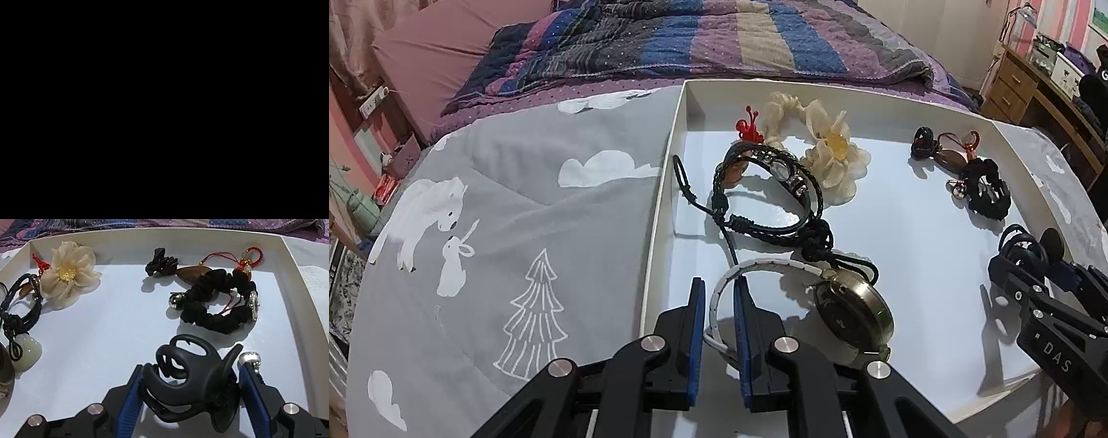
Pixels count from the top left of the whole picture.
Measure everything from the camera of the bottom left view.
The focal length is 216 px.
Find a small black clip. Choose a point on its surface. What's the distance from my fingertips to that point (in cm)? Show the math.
Where the fingertips would meet: at (193, 371), depth ≈ 12.9 cm
Small black clip: at (162, 266), depth ≈ 20.2 cm
Ahead = object depth − fingertip depth = 20.2 − 12.9 = 7.3 cm
Right of the fingertips ≈ -2.9 cm
Down from the fingertips ≈ -8.0 cm
Total distance = √(ahead² + right² + down²) = √(7.3² + (-2.9)² + (-8.0)²) = 11.2 cm
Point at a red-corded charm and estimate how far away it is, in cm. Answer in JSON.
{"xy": [247, 260], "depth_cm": 22.0}
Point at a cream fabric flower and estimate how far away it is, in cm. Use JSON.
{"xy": [69, 274], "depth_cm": 18.8}
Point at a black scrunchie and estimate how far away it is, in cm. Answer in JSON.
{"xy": [219, 302], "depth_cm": 18.5}
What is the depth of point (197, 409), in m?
0.096
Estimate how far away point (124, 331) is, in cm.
16.5
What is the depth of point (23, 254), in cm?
21.9
